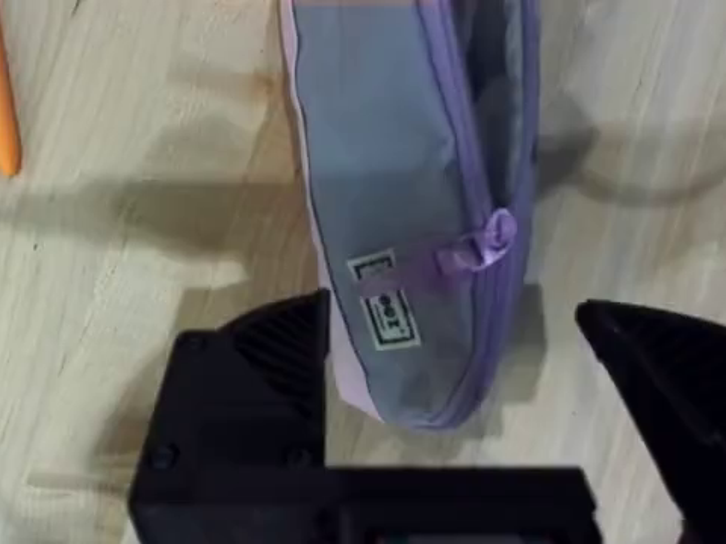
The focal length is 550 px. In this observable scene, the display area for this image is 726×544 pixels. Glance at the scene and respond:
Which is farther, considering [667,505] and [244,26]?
[667,505]

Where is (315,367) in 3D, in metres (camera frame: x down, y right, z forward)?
(0.027, -0.014, 0.156)

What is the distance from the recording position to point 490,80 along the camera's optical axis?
0.188 meters

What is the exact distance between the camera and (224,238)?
253 mm

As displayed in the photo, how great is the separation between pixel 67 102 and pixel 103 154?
2.7 centimetres

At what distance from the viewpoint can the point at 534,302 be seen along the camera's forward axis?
11.63 inches

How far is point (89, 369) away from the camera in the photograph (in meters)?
0.236

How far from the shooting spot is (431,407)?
21.7 cm

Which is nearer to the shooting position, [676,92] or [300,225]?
[300,225]

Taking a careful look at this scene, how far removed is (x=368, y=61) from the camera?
0.200 meters

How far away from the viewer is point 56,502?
0.230 metres

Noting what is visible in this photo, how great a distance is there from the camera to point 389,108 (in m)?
0.197

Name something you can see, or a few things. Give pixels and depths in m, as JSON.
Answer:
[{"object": "bag", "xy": [404, 198], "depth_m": 0.198}]

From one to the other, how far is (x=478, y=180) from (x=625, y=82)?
7.39 inches

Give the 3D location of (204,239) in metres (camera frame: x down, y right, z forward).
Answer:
(-0.015, -0.073, 0.251)

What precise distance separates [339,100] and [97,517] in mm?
206

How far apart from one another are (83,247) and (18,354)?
53mm

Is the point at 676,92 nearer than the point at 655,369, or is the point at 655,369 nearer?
the point at 655,369
